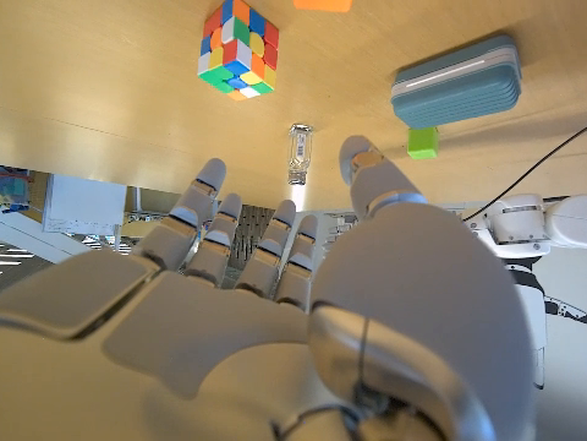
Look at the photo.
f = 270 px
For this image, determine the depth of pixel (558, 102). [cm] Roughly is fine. 38
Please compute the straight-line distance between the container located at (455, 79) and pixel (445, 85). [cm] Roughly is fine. 1
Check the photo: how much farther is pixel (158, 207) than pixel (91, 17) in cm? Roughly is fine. 447
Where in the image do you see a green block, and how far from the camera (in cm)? (424, 142), 45 cm
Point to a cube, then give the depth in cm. (237, 50), 25 cm
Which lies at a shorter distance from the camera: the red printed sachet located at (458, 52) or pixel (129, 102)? Red printed sachet not found
